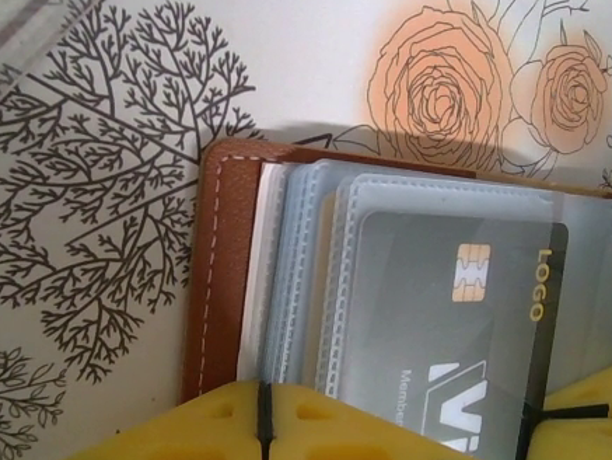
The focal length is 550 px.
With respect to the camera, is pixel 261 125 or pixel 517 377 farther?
pixel 517 377

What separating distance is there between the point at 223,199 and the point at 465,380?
6.0 cm

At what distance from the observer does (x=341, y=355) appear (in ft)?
0.303

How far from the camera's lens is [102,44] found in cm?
7.8

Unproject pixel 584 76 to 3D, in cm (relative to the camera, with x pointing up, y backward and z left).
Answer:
(3.8, -13.8, -6.8)

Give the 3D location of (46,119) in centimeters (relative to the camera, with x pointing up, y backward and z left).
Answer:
(1.6, -7.6, 3.8)

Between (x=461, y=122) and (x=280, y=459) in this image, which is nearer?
(x=280, y=459)

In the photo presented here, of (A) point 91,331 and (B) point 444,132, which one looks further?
(B) point 444,132

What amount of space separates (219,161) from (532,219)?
6.5 centimetres

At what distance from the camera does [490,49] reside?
0.120m

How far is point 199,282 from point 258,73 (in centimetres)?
3.7

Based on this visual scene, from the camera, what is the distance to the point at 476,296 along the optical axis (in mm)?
108

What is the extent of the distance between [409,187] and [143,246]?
0.046 metres

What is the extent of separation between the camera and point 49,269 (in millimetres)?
79

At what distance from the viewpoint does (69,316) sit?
8.1cm

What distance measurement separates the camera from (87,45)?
77 mm

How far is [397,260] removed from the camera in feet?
0.314
